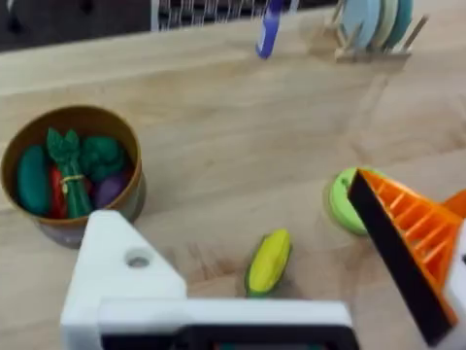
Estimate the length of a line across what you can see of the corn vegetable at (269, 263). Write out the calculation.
Actual size ~ 3.7 cm
Endpoints: (252, 257), (284, 268)
Apparent size = sqrt((284 - 252)**2 + (268 - 257)**2) = 34 px
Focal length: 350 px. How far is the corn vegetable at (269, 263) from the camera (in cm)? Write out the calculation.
Distance = focal length * actual size / apparent size = 350 * 3.7 / 34 = 38.1 cm
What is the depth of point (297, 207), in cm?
46.9
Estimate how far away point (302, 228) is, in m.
0.45
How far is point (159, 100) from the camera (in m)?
0.57
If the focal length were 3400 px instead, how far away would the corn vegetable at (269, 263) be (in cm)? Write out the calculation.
Distance = focal length * actual size / apparent size = 3400 * 3.7 / 34 = 370.0 cm
